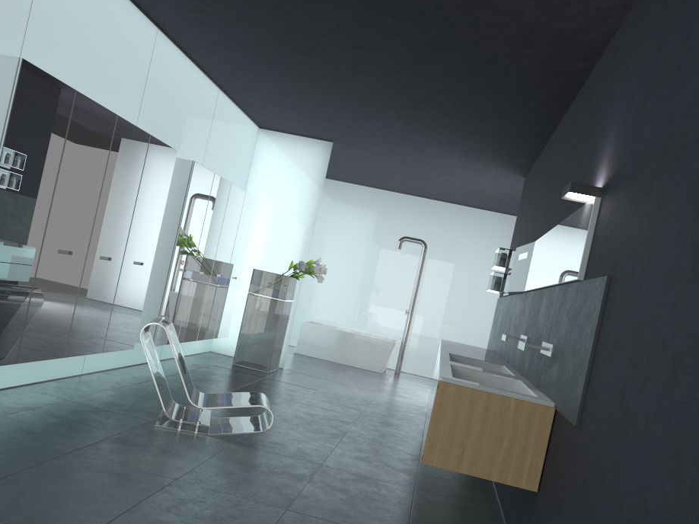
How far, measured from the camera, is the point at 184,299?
8.50 m

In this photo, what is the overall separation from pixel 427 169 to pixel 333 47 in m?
5.13

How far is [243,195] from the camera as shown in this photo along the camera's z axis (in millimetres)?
9895

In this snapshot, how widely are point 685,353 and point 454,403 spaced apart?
211 cm

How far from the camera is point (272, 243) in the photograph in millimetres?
11074

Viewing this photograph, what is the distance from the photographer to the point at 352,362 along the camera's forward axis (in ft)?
44.0

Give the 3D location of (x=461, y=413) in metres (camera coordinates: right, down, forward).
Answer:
(0.70, 0.95, 4.19)

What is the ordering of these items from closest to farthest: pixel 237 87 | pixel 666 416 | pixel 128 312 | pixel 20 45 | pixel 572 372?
1. pixel 666 416
2. pixel 572 372
3. pixel 20 45
4. pixel 128 312
5. pixel 237 87

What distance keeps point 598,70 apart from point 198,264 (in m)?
5.33

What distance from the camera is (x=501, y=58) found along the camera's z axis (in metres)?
6.04

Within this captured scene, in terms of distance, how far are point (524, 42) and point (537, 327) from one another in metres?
2.35

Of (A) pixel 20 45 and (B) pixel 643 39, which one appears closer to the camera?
(B) pixel 643 39

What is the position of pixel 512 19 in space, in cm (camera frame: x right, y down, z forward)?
(125, -186, 523)

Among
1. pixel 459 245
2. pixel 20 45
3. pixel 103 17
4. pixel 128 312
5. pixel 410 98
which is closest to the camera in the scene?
pixel 20 45

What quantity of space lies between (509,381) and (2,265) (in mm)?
3924

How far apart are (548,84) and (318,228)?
29.2ft

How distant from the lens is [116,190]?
6.32m

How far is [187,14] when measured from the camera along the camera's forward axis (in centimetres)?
671

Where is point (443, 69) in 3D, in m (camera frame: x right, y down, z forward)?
(0.92, -1.87, 6.65)

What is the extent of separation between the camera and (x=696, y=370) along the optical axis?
6.88 ft

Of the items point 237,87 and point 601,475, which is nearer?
point 601,475

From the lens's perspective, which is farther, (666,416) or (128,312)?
(128,312)

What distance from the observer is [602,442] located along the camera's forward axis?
296cm
